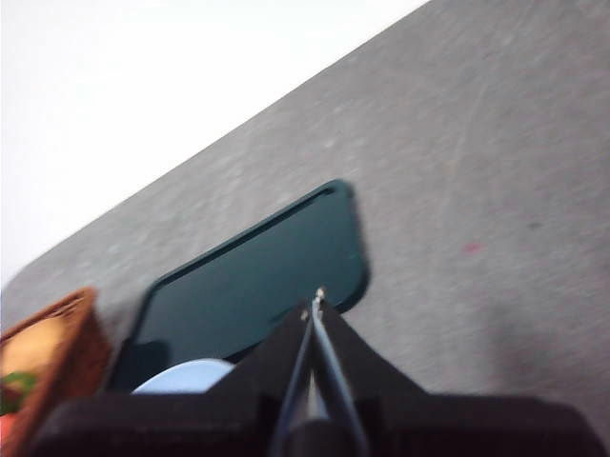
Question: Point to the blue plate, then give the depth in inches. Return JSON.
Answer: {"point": [186, 377], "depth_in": 11.8}

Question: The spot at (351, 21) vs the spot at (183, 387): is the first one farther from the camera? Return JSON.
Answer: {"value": true}

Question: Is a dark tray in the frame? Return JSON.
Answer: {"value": true}

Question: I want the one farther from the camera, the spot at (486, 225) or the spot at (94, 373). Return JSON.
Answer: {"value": "spot at (94, 373)"}

